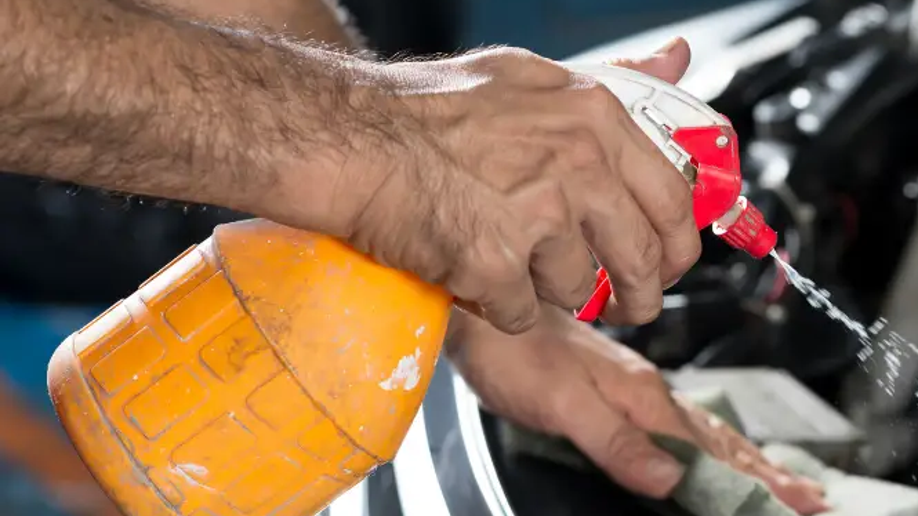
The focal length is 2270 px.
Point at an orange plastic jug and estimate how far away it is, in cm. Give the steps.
Position in the image: (247, 388)
Edges: (93, 473), (432, 286)
Size in the image = sqrt((432 - 93)^2 + (473 - 286)^2) = 387 px
Physical size ≈ 16.6 cm
Distance = focal length * physical size / size in the image = 2270 * 16.6 / 387 = 97.4 cm
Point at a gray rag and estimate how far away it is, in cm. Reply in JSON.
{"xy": [765, 515], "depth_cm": 108.4}
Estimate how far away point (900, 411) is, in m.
1.316
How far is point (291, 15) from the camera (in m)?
1.258
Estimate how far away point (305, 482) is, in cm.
98.2
